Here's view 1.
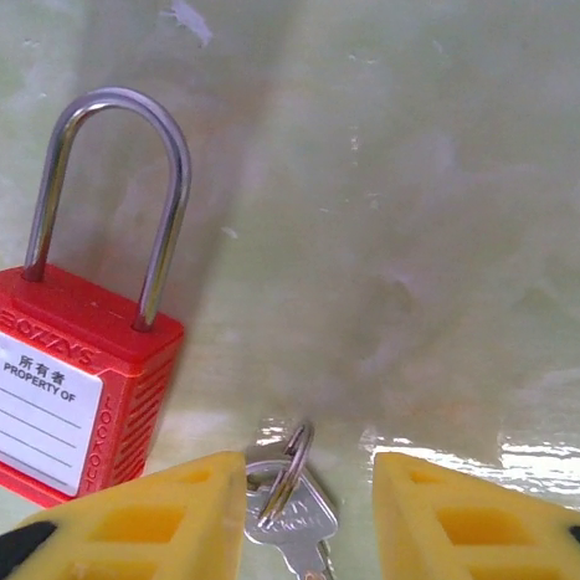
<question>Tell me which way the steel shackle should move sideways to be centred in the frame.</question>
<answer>right</answer>
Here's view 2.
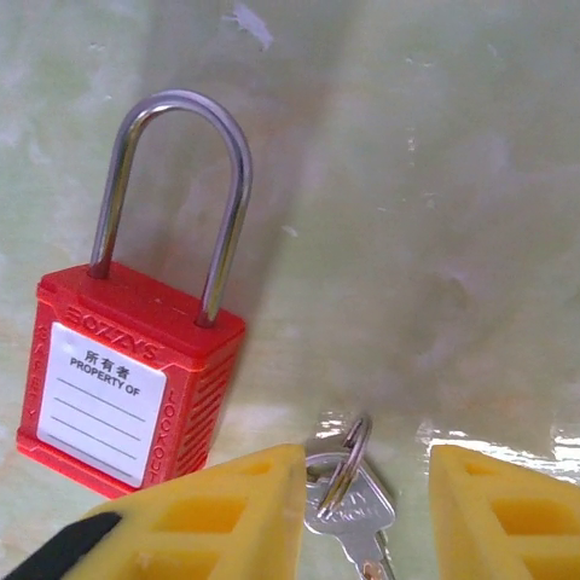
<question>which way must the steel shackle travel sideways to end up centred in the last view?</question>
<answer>right</answer>
